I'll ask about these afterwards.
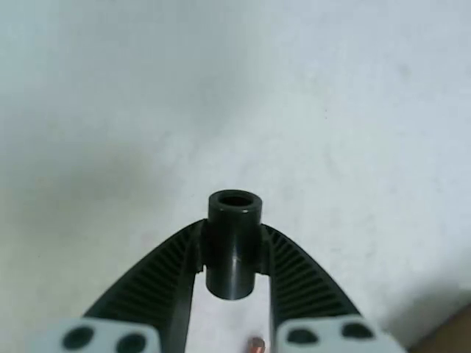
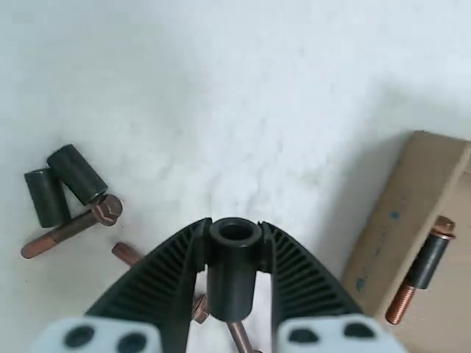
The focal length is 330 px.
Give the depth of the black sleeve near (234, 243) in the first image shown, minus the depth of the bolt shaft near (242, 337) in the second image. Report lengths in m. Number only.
-0.097

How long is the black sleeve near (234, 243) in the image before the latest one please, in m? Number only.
0.042

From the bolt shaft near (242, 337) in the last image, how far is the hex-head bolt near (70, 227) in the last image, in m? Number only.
0.128

